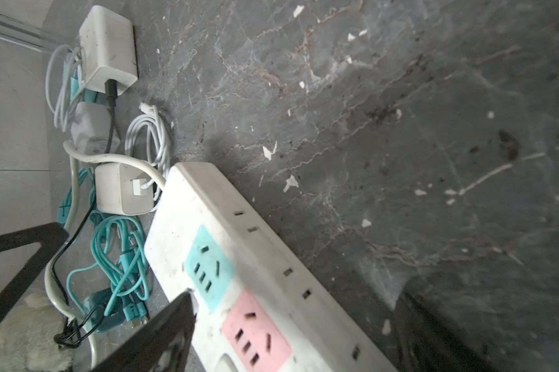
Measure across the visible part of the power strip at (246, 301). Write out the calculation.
Real size ≈ 8.0 cm
Edges: (194, 348), (296, 257)
Size in pixels = sqrt((296 - 194)^2 + (348 - 257)^2) = 137 px
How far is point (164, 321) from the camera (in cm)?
7.6
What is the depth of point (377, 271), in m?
0.100
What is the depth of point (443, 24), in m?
0.084
